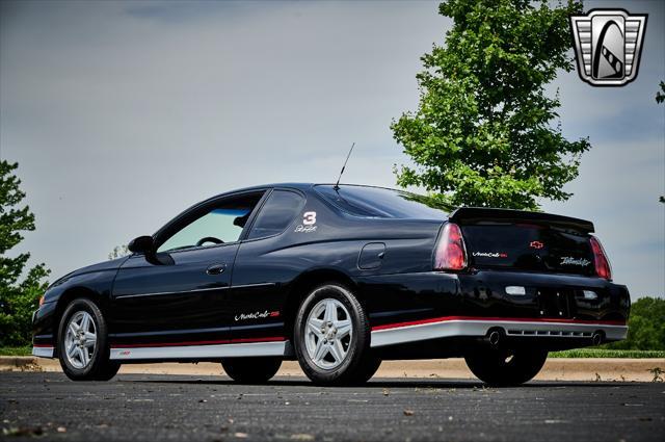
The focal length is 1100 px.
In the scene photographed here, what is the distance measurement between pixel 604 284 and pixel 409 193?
1952mm

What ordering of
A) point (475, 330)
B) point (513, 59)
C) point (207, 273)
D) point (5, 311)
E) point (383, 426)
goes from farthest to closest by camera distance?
point (5, 311) > point (513, 59) > point (207, 273) > point (475, 330) > point (383, 426)

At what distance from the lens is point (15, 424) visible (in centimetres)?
522

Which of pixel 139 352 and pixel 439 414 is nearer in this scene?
pixel 439 414

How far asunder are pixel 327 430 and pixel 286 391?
2987mm

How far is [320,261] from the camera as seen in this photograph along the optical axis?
846 cm

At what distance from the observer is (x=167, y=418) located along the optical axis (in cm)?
565

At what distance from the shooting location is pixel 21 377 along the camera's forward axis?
12234mm

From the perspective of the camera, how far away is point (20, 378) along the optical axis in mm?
11789

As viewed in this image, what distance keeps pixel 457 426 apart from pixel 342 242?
3.42 metres

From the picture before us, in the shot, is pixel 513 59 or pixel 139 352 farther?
pixel 513 59

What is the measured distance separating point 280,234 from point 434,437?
4.49 meters

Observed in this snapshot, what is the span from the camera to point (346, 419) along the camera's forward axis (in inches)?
218

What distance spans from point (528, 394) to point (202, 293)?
3122 millimetres

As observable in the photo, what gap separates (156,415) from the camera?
230 inches

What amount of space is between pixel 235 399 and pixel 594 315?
2968 millimetres

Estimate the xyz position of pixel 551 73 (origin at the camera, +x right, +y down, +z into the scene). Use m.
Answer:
(6.18, -4.17, 30.97)

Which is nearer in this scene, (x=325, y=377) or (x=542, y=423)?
(x=542, y=423)

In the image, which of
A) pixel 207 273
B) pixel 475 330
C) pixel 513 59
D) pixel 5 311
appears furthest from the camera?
pixel 5 311

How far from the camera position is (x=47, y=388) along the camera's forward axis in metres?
8.90

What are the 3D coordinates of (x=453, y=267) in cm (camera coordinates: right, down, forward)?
(86, 33, 777)

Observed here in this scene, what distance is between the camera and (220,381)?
1114 cm

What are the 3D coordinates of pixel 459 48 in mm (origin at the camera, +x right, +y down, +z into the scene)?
(3497, -4739, 30094)
